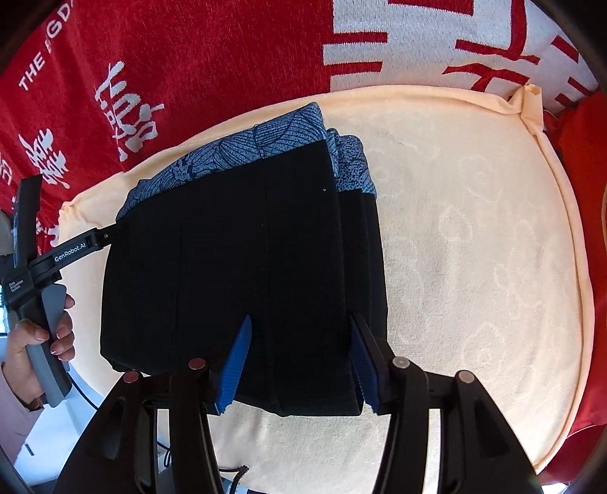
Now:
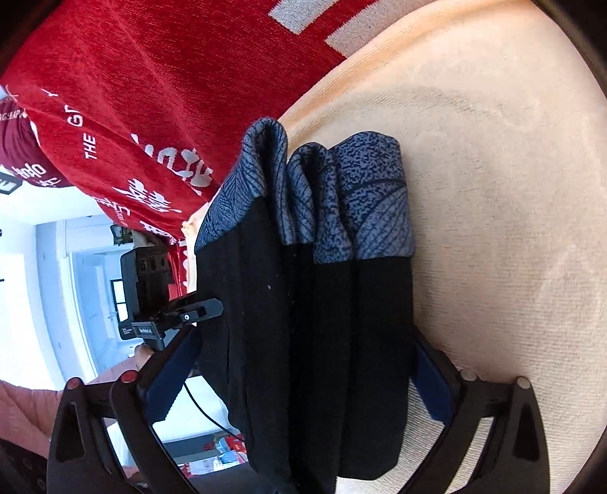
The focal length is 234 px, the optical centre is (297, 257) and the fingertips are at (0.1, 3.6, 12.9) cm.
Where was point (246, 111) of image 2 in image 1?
[238, 92]
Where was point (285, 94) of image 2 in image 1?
[273, 94]
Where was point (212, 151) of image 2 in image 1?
[180, 114]
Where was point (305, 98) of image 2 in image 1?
[285, 103]
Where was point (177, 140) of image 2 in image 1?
[150, 91]
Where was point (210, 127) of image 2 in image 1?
[204, 91]
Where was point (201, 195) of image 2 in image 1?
[121, 163]
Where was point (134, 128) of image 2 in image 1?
[129, 56]
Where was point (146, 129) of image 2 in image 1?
[137, 64]
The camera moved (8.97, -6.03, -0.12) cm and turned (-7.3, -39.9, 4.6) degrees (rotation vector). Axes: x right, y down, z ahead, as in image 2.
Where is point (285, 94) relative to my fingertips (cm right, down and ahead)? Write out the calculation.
Same point in image 1: (273, 94)
Lens distortion: large, but it mostly cancels out here
Without the rotation = (273, 94) rotated by (7.3, 39.9, -4.6) degrees = (443, 3)
Disparity in x = 443 - 285 = 158 px
Pixels from centre = 443 - 297 = 146 px
Depth = (focal length · move right - pixels from centre · move ahead) / disparity = (234 · 8.97 - 146 · (-0.12)) / 158 = (2098.98 - (-17.52)) / 158 = 2116.5 / 158 = 13.4 cm
Right of the camera ≈ -0.9 cm
Down from the camera ≈ -11.4 cm
From the fingertips = (right, down, depth) - fingertips = (-0.9, -11.4, 13.4) - (0.1, 3.6, 12.9) = (-1.0, -15.0, 0.5) cm
If I closed now, would that point be between the fingertips? no
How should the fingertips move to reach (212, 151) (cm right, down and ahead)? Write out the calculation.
Same point in image 1: (180, 114)
Lens distortion: too large to triangulate
Estimated depth ≈ 20.3 cm
Right of the camera ≈ -8.4 cm
Down from the camera ≈ -10.5 cm
From the fingertips = (right, down, depth) - fingertips = (-8.4, -10.5, 20.3) - (0.1, 3.6, 12.9) = (-8.5, -14.1, 7.4) cm
If I closed now, would that point be between the fingertips? no
